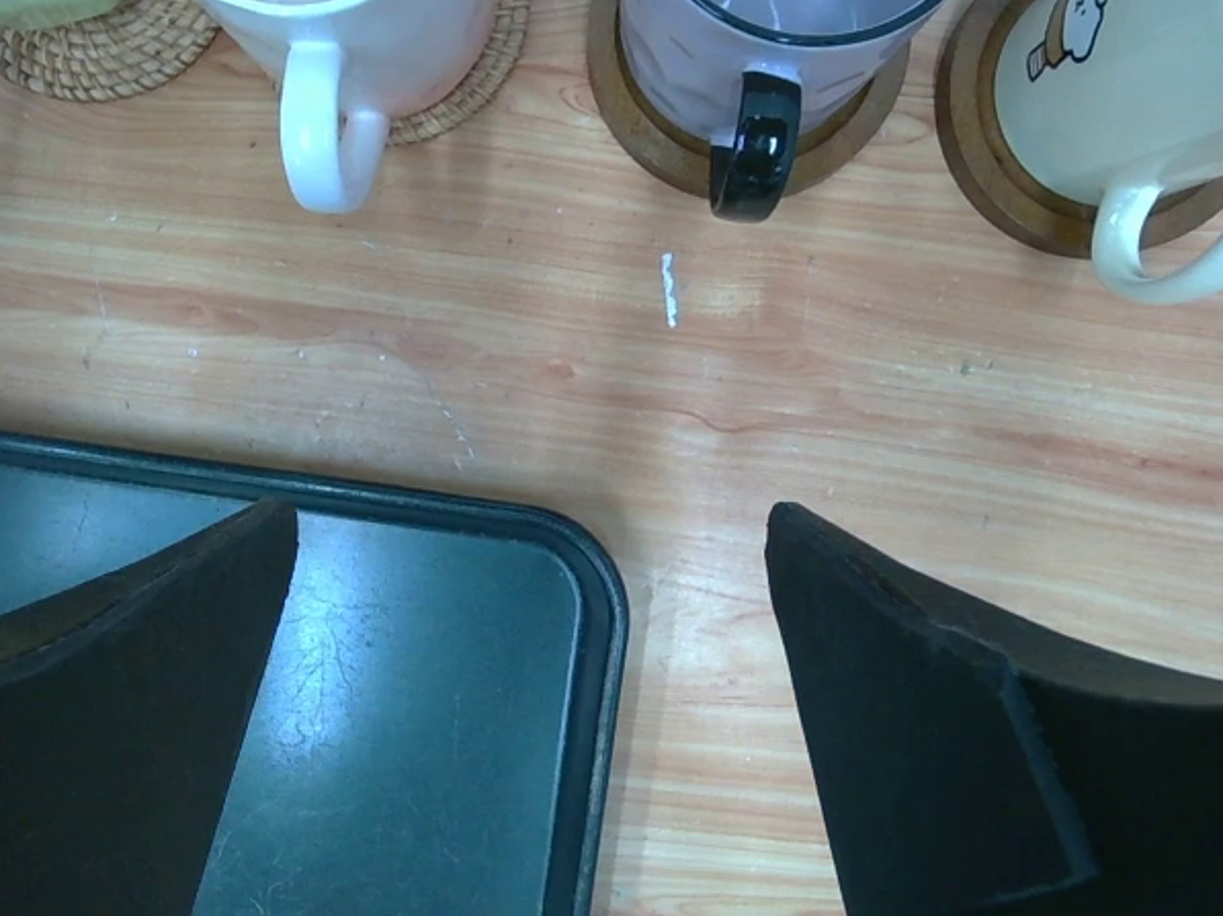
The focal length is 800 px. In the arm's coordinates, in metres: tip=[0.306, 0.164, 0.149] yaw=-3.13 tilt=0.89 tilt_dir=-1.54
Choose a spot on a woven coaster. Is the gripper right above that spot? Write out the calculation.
Woven coaster: at (119, 54)
Going straight down, the gripper lands at: (550, 485)
Gap right in the picture: about -0.152 m
Gap up in the picture: about 0.153 m
Picture right, in the arm's axes = (cos(yaw), sin(yaw)) = (cos(-3.13), sin(-3.13)) = (-1.000, -0.012)
Picture up, in the arm's axes = (-sin(yaw), cos(yaw)) = (0.012, -1.000)
Move = gap right * picture right + gap up * picture up = -0.152 * (-1.000, -0.012) + 0.153 * (0.012, -1.000) = (0.154, -0.151) m
Goal = tip + move = (0.306, 0.164) + (0.154, -0.151) = (0.460, 0.013) m
Length of the move = sqrt(0.154^2 + (-0.151)^2) = 0.216 m
Lined up (within 0.02 m)? 0.216 >= 0.02, so no
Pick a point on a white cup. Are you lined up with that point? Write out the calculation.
White cup: at (369, 23)
Going straight down, the gripper lands at: (550, 485)
Gap right in the picture: about -0.042 m
Gap up in the picture: about 0.119 m
Picture right, in the arm's axes = (cos(yaw), sin(yaw)) = (cos(-3.13), sin(-3.13)) = (-1.000, -0.012)
Picture up, in the arm's axes = (-sin(yaw), cos(yaw)) = (0.012, -1.000)
Move = gap right * picture right + gap up * picture up = -0.042 * (-1.000, -0.012) + 0.119 * (0.012, -1.000) = (0.043, -0.118) m
Goal = tip + move = (0.306, 0.164) + (0.043, -0.118) = (0.349, 0.046) m
Length of the move = sqrt(0.043^2 + (-0.118)^2) = 0.126 m
Lined up (within 0.02 m)? 0.126 >= 0.02, so no
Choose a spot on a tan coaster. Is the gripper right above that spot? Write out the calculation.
Tan coaster: at (478, 87)
Going straight down, the gripper lands at: (550, 485)
Gap right in the picture: about -0.024 m
Gap up in the picture: about 0.139 m
Picture right, in the arm's axes = (cos(yaw), sin(yaw)) = (cos(-3.13), sin(-3.13)) = (-1.000, -0.012)
Picture up, in the arm's axes = (-sin(yaw), cos(yaw)) = (0.012, -1.000)
Move = gap right * picture right + gap up * picture up = -0.024 * (-1.000, -0.012) + 0.139 * (0.012, -1.000) = (0.026, -0.139) m
Goal = tip + move = (0.306, 0.164) + (0.026, -0.139) = (0.332, 0.025) m
Length of the move = sqrt(0.026^2 + (-0.139)^2) = 0.141 m
Lined up (within 0.02 m)? 0.141 >= 0.02, so no
